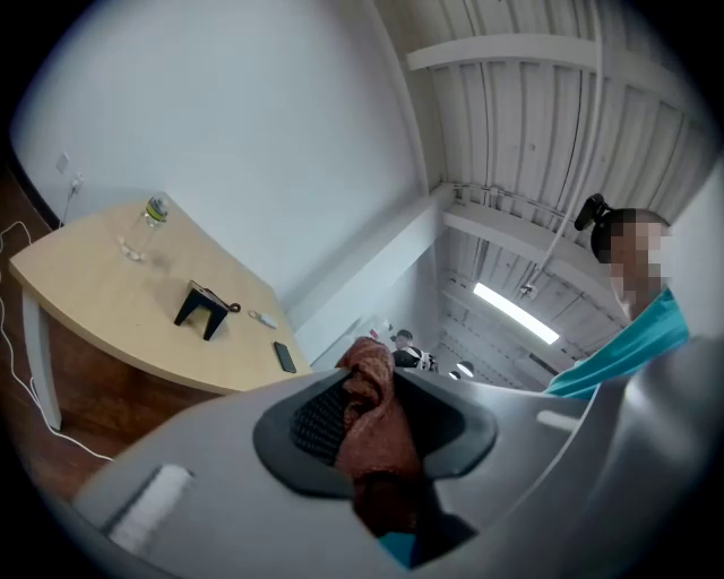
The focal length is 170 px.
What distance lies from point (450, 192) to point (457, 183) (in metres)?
0.13

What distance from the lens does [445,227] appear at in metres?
1.93

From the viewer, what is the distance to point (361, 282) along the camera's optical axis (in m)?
1.49

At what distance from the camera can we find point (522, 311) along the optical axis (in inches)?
57.73

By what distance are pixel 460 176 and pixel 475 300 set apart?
225.3cm

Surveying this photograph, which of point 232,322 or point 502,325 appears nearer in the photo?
point 232,322

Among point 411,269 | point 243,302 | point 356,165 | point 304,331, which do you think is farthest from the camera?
point 411,269

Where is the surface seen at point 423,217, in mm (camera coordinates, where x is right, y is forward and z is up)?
(597, 1586, 686)

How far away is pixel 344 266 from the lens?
1.51 metres

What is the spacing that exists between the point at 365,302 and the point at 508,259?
1.89m

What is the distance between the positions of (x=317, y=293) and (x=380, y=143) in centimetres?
137.7

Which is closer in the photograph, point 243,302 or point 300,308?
point 243,302

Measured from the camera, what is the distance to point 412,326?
332.3 cm

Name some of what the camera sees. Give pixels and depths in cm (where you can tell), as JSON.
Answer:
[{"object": "strip light", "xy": [516, 314], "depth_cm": 154.6}, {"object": "crumpled rust-brown cloth", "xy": [368, 420]}]

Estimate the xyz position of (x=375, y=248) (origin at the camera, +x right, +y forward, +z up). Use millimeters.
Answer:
(99, 1500, 340)

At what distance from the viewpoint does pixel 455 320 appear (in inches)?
168.12

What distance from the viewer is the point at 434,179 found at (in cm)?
160.2

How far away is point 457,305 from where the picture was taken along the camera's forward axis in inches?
143.25
